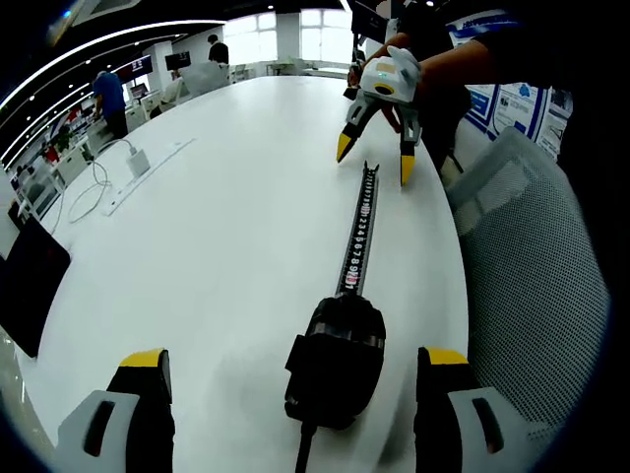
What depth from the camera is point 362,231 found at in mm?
239

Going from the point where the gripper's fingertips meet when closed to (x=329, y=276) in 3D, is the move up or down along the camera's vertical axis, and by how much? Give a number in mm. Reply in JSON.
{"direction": "up", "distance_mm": 31}

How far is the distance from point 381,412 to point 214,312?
0.178 m

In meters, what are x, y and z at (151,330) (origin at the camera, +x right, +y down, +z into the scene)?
(-0.160, 0.085, 0.162)

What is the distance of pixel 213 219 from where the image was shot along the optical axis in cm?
25.2

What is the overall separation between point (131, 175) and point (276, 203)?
394mm

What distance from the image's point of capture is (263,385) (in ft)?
0.472

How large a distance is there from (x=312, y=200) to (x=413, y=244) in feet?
0.467

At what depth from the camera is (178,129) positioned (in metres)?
0.497

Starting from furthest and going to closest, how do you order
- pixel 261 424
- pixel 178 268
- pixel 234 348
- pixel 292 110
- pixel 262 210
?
1. pixel 292 110
2. pixel 262 210
3. pixel 178 268
4. pixel 234 348
5. pixel 261 424

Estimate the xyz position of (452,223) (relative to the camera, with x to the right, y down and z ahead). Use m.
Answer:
(0.222, -0.038, 0.257)

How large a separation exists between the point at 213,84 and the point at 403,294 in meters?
2.149

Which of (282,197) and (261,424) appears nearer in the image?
(261,424)

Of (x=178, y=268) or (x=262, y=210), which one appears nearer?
(x=178, y=268)

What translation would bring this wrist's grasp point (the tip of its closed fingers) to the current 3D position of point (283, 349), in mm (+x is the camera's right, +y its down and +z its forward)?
(-22, 27, 48)

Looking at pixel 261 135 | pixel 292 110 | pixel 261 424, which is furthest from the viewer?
pixel 292 110

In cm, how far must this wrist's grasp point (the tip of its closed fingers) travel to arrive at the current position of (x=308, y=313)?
6.8

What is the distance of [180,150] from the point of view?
39.3 cm

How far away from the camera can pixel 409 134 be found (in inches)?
9.92

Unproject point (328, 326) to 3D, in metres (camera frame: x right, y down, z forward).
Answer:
(0.012, 0.039, 0.100)

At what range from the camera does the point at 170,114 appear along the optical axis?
66.8cm

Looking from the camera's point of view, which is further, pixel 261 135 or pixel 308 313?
pixel 261 135

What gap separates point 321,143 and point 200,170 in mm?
238

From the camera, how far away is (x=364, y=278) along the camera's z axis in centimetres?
20.4

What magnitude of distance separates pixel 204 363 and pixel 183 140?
0.529 meters

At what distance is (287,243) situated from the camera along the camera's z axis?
0.753 feet

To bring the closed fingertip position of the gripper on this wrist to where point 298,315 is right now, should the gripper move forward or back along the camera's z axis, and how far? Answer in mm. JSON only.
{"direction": "forward", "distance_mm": 66}
